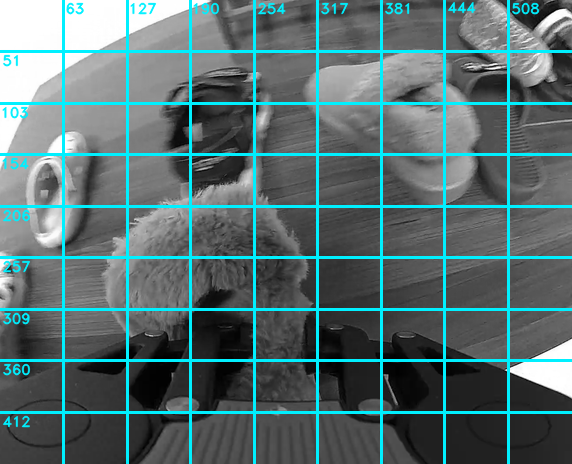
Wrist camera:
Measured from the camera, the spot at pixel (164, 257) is 9 cm away.
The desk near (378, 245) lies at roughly 25 cm from the camera.
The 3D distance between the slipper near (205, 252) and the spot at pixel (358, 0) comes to 53 cm.
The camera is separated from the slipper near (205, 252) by 10 cm.
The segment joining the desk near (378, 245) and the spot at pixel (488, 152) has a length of 13 cm.
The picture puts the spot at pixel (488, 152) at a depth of 23 cm.
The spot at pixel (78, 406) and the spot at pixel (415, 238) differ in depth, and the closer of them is the spot at pixel (78, 406).
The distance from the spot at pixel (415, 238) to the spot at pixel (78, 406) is 25 cm.
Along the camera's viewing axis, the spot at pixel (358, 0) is 43 cm out.
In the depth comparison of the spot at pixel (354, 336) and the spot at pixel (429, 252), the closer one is the spot at pixel (354, 336).
